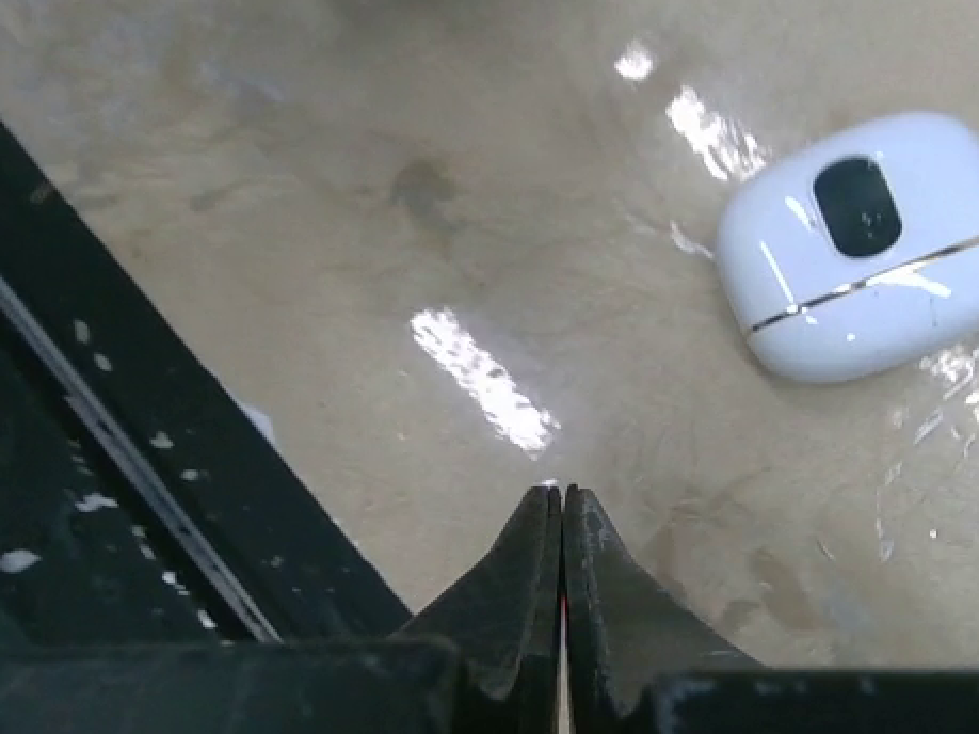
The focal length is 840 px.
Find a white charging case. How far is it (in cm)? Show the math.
Location: (869, 248)
Opposite edges: (826, 138), (913, 356)
Size in pixels = sqrt((913 - 826)^2 + (356 - 138)^2) = 235 px
Actual size ≈ 4.4 cm
Distance from the camera = focal length * actual size / size in pixels = 840 * 4.4 / 235 = 15.7 cm
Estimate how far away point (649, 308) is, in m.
0.18
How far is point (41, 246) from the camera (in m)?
0.23
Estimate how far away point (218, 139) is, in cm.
21.1
